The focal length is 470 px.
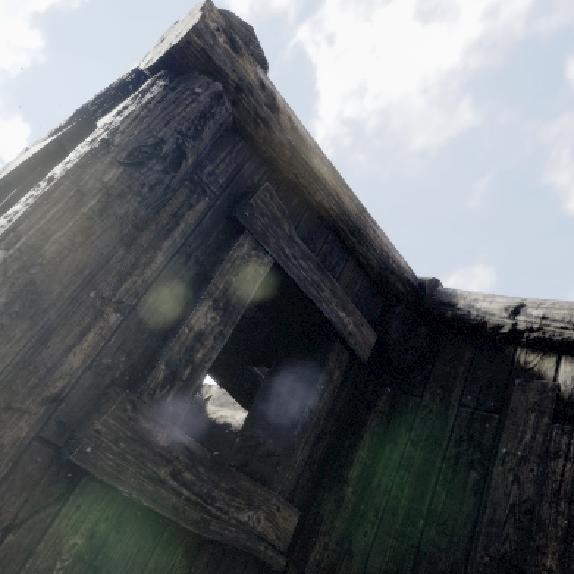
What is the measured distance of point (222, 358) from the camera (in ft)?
14.7

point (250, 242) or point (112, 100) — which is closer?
point (250, 242)

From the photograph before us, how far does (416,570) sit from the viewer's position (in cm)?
231

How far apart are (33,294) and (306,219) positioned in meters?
1.66

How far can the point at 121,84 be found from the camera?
2.75 meters

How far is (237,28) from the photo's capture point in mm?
2591

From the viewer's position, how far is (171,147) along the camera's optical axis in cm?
190

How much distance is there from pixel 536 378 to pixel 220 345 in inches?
75.0

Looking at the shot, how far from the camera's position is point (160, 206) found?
75.7 inches

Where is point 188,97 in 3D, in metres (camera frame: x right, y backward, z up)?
(-0.43, -2.04, 0.79)

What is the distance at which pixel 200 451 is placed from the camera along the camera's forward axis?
1869 mm

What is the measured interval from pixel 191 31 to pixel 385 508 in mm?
2560

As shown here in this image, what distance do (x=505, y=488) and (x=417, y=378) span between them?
942mm

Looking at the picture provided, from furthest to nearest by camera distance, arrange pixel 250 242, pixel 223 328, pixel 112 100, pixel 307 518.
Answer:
pixel 112 100
pixel 307 518
pixel 250 242
pixel 223 328

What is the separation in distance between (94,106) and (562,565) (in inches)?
135

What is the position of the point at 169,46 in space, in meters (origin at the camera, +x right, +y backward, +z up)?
(-0.52, -2.09, 1.02)

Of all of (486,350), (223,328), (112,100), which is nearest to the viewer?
(223,328)

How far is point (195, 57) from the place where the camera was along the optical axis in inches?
82.6

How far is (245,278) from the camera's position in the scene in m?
2.22

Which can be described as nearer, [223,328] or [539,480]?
[223,328]

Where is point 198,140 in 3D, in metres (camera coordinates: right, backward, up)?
(-0.39, -2.05, 0.62)

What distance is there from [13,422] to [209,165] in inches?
54.4

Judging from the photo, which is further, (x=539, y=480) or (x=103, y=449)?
(x=539, y=480)
